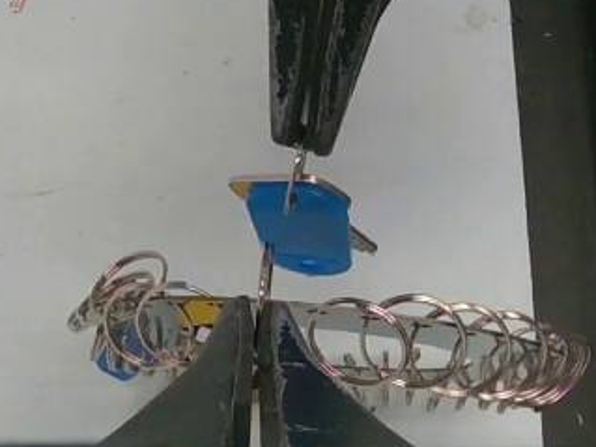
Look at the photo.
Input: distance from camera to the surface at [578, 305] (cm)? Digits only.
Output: 30.7
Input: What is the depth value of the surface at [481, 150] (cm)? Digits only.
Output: 32.9
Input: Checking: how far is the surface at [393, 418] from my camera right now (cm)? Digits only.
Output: 29.6
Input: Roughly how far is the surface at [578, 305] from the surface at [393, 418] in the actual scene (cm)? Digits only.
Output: 9.0
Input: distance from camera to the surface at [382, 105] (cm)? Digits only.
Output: 34.1
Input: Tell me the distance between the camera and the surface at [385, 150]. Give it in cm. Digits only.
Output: 33.4
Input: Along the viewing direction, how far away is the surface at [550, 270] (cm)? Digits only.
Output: 31.2
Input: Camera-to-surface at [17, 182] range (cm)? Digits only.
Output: 34.8
